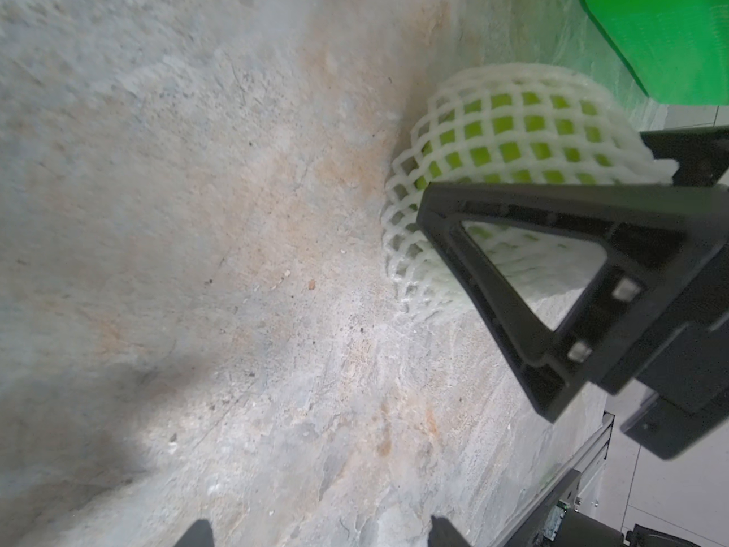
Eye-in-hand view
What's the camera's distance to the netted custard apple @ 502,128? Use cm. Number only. 13.5
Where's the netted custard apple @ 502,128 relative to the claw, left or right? right
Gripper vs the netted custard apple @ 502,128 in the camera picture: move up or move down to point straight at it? up
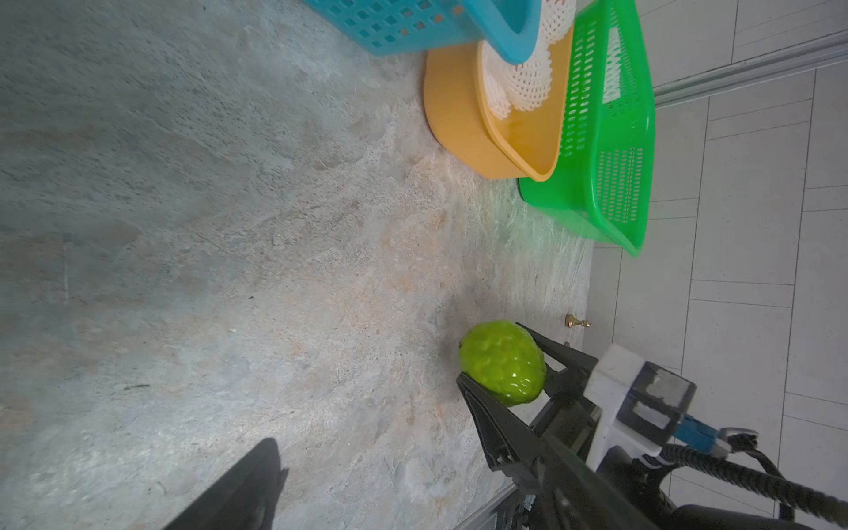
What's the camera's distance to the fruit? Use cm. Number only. 24.4
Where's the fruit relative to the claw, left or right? right
